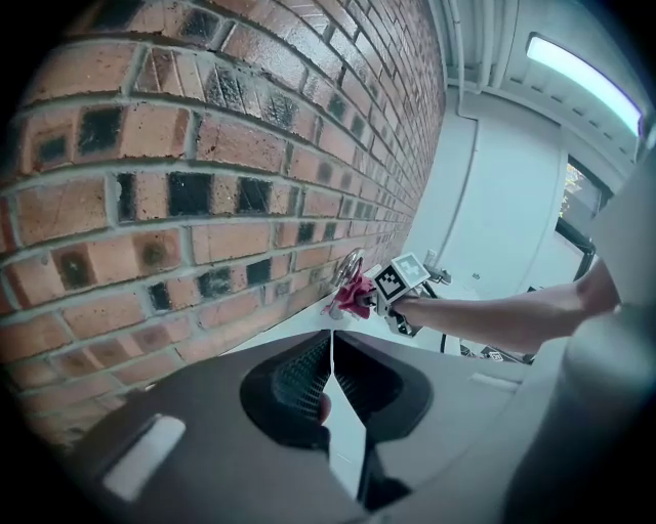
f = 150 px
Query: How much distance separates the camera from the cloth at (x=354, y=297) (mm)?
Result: 405
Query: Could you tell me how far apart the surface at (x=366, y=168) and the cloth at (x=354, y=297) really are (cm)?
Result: 34.0
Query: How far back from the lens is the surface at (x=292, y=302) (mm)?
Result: 366
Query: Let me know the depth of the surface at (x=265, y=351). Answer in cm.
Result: 7.4
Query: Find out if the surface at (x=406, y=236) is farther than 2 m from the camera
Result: Nope
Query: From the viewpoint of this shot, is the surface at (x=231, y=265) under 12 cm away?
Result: Nope
